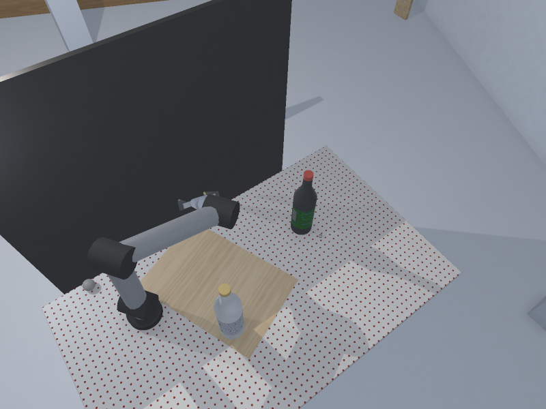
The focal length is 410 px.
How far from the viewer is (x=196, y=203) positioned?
1.266 metres

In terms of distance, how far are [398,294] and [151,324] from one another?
785 mm

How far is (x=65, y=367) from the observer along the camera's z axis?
2.048 meters

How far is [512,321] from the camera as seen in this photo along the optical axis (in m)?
2.221

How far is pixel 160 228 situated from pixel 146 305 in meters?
0.263

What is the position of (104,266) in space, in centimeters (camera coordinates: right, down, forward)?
(-39.4, 14.4, 95.2)

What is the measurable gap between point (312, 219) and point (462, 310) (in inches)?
53.42

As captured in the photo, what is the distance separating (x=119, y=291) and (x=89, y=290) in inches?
11.42

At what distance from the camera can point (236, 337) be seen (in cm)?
123.7

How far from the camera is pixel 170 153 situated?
1.587 metres

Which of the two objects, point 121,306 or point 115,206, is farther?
point 115,206

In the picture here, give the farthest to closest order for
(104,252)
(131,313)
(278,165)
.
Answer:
(278,165) > (131,313) > (104,252)

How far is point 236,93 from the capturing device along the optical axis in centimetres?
157.7

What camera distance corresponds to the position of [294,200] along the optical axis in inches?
51.70

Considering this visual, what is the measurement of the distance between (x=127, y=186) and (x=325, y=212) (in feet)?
2.491

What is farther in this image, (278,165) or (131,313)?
(278,165)

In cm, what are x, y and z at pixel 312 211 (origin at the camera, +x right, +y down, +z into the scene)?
(13.2, 2.4, 134.5)

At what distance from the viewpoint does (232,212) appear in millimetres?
1120

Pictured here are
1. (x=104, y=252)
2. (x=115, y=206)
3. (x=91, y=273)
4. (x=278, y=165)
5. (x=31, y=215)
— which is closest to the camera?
(x=104, y=252)

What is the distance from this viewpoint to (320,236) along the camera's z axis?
1.437 meters

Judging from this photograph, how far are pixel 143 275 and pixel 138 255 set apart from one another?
38.5 centimetres

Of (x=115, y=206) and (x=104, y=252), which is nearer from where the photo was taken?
(x=104, y=252)

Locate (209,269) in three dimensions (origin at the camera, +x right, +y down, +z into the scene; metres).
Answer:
(-0.211, 0.218, 1.366)
